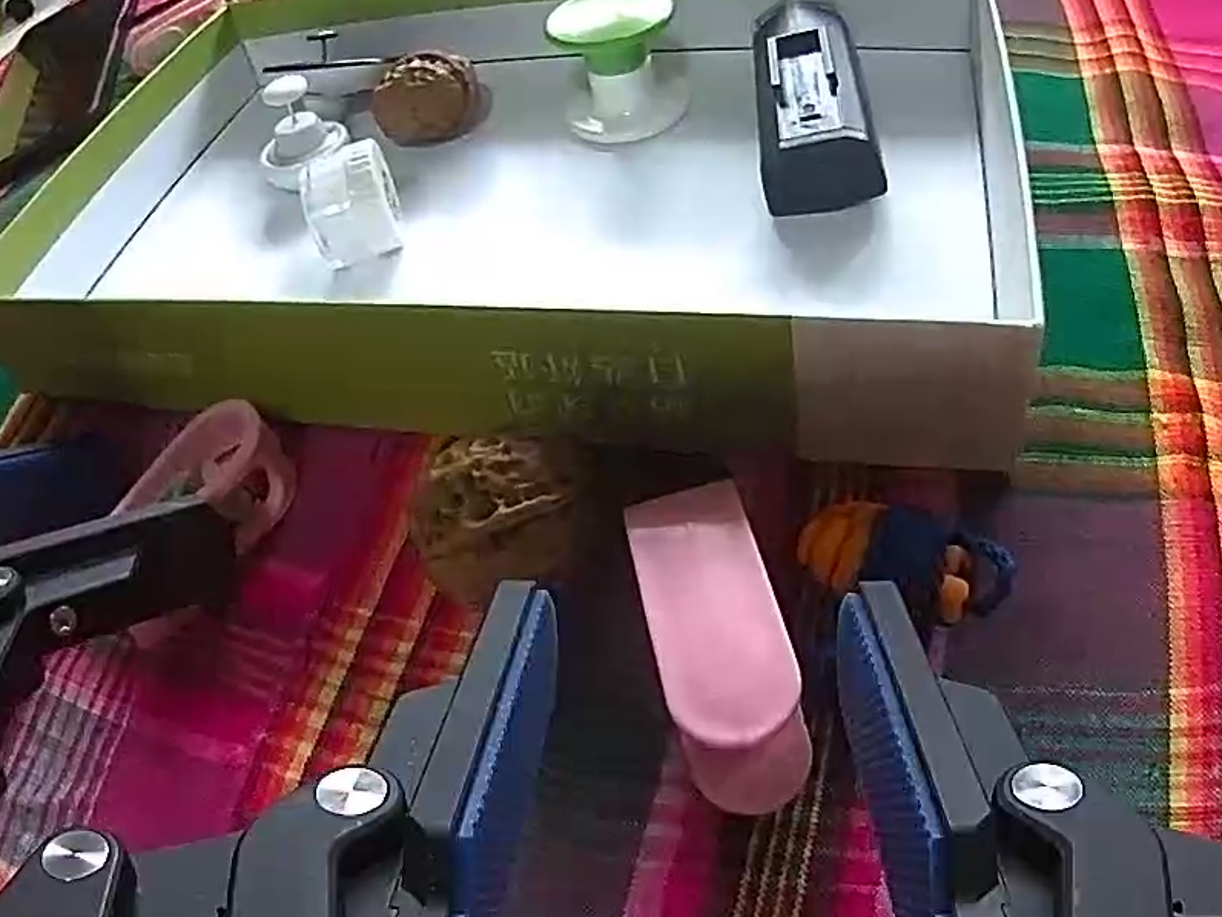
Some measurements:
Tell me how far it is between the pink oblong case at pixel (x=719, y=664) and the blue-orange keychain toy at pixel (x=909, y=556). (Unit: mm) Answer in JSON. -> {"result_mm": 34}
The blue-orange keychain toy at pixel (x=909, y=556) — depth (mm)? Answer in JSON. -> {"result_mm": 132}
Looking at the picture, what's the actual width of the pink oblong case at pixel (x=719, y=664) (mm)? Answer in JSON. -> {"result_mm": 18}
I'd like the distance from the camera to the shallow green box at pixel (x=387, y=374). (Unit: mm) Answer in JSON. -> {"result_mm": 164}
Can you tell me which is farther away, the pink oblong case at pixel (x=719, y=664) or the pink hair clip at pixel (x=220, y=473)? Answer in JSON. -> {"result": "pink hair clip"}
